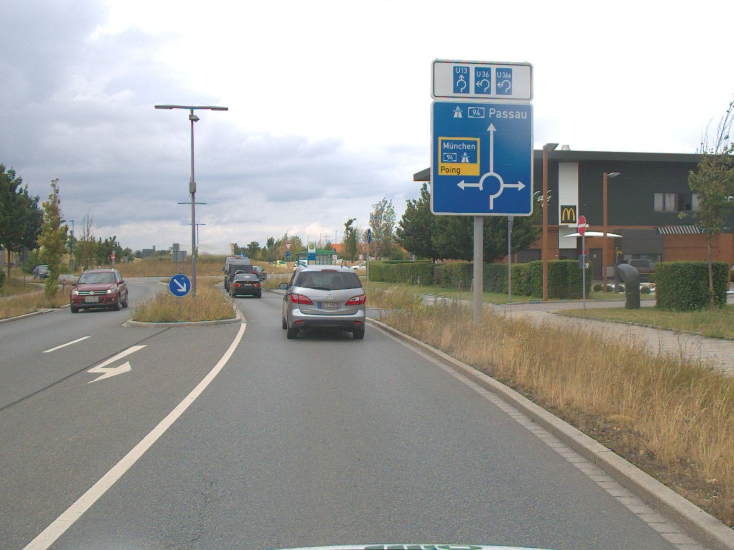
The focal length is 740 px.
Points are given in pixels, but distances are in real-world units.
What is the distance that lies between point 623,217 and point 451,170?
43770 mm

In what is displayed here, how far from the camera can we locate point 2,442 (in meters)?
6.84

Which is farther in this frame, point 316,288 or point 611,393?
point 316,288

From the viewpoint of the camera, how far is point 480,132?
17.6m

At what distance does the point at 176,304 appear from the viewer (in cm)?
2293

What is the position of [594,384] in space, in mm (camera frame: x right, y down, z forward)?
(2502, 1147, 8081)

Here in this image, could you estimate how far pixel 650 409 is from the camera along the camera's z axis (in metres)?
7.92

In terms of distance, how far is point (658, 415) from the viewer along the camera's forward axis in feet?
23.9

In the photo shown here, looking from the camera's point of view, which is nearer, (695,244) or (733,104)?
(733,104)

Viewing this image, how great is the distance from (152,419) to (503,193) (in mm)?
11840

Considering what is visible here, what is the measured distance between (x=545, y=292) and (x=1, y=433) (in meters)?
24.4

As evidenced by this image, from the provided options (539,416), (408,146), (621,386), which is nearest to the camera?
(539,416)

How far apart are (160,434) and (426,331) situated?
31.3 feet

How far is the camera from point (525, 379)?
30.9 feet

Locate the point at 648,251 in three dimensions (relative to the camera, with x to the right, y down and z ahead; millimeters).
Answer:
(21559, -1704, 56093)

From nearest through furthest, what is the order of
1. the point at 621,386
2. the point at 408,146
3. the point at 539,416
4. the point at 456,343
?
the point at 539,416, the point at 621,386, the point at 456,343, the point at 408,146

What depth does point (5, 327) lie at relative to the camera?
22.9 meters

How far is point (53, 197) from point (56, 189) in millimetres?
528

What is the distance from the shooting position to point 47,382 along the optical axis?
1033 centimetres

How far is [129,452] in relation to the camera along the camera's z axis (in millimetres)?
6381

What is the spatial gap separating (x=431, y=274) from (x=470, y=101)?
30023 millimetres

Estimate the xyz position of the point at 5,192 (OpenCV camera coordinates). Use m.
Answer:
(-26.29, -5.74, 54.43)

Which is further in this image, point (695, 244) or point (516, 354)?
point (695, 244)
